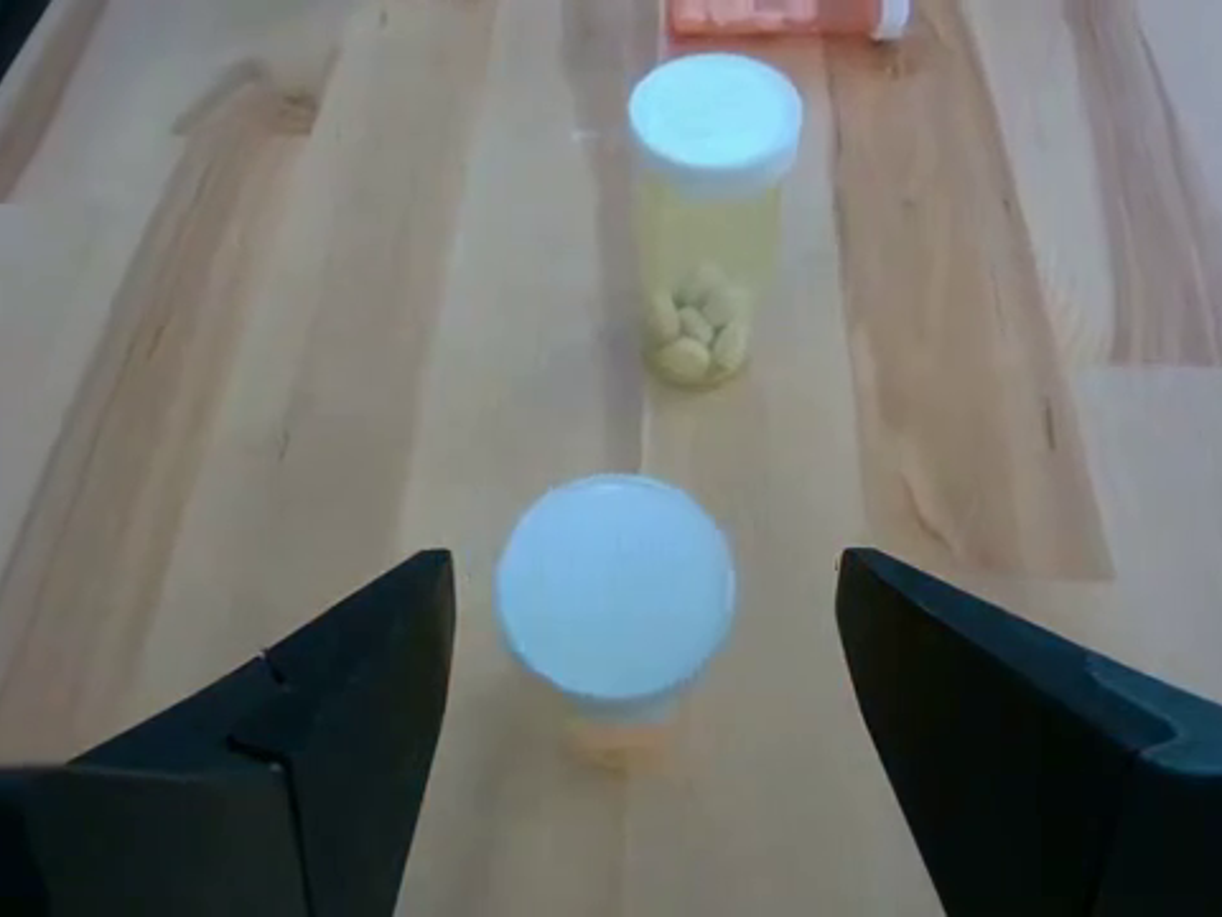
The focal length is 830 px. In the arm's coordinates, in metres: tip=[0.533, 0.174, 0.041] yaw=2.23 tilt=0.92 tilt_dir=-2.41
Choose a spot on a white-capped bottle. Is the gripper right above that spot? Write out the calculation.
White-capped bottle: pixel (614, 594)
Spot straight below the gripper: (667, 589)
Offset right in the picture ≈ -0.006 m
Offset up in the picture ≈ -0.008 m
Picture right, in the arm's axes = (cos(yaw), sin(yaw)) = (cos(2.23), sin(2.23)) = (-0.612, 0.790)
Picture up, in the arm's axes = (-sin(yaw), cos(yaw)) = (-0.790, -0.612)
Move = offset right * picture right + offset up * picture up = -0.006 * (-0.612, 0.790) + (-0.008) * (-0.790, -0.612) = (0.010, 0.000) m
New position = tip + move = (0.533, 0.174) + (0.010, 0.000) = (0.543, 0.174) m
Length of the move = sqrt(0.010^2 + 0.000^2) = 0.010 m
Lined up (within 0.02 m)? 0.010 < 0.02, so yes
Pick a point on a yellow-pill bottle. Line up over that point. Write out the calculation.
Yellow-pill bottle: pixel (714, 189)
Spot straight below the gripper: (667, 589)
Offset right in the picture ≈ 0.010 m
Offset up in the picture ≈ 0.059 m
Picture right, in the arm's axes = (cos(yaw), sin(yaw)) = (cos(2.23), sin(2.23)) = (-0.612, 0.790)
Picture up, in the arm's axes = (-sin(yaw), cos(yaw)) = (-0.790, -0.612)
Move = offset right * picture right + offset up * picture up = 0.010 * (-0.612, 0.790) + 0.059 * (-0.790, -0.612) = (-0.053, -0.028) m
New position = tip + move = (0.533, 0.174) + (-0.053, -0.028) = (0.480, 0.146) m
Length of the move = sqrt((-0.053)^2 + (-0.028)^2) = 0.060 m
Lined up before the move (within 0.02 m)? 0.060 >= 0.02, so no
